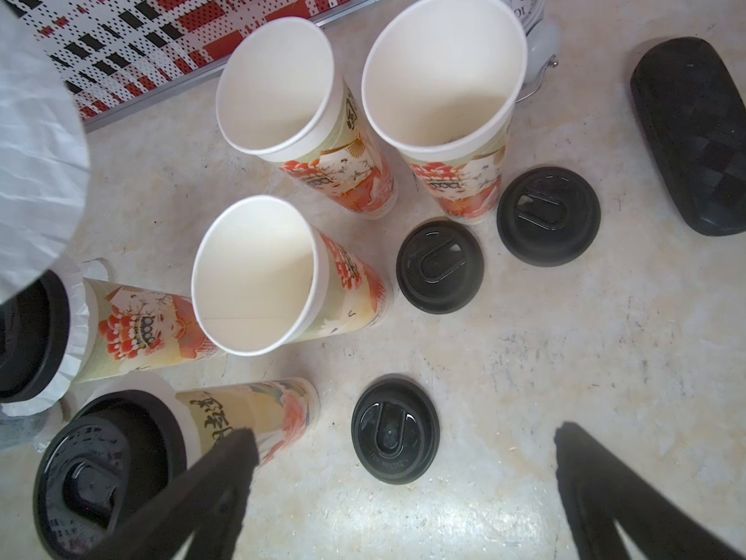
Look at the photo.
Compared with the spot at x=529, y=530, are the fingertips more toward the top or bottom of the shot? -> Top
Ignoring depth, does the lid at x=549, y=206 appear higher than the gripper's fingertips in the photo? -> Yes
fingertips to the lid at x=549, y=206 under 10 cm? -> No
